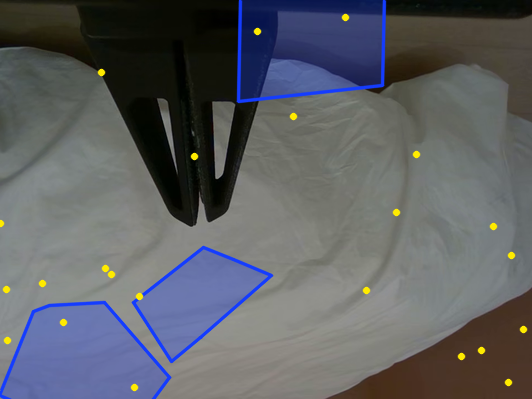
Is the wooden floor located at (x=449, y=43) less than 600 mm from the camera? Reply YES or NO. NO
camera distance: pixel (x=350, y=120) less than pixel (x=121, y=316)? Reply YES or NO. NO
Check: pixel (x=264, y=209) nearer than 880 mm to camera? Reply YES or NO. YES
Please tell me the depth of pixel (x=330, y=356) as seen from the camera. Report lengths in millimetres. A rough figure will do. roughly 792 mm
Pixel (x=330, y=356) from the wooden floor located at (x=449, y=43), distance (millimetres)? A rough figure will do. roughly 776 mm
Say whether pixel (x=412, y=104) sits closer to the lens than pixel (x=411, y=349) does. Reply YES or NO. YES
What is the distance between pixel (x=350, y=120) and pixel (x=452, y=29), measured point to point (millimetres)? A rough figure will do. roughly 467 mm
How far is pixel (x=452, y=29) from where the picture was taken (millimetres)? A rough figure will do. roughly 871 mm
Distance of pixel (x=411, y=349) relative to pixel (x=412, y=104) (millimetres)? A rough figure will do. roughly 551 mm
